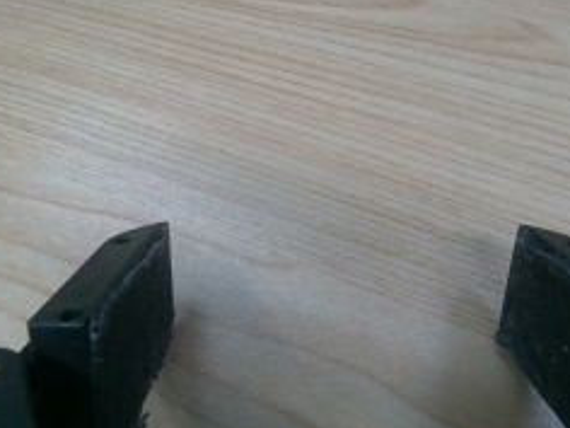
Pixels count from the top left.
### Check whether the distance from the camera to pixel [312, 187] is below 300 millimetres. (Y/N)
Y

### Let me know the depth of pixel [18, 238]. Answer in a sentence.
I'd say 116 millimetres.

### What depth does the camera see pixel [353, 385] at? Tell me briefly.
99 millimetres.

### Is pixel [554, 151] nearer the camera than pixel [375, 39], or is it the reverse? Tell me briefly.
Going with pixel [554, 151].

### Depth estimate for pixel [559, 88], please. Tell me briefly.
Somewhere near 139 millimetres.

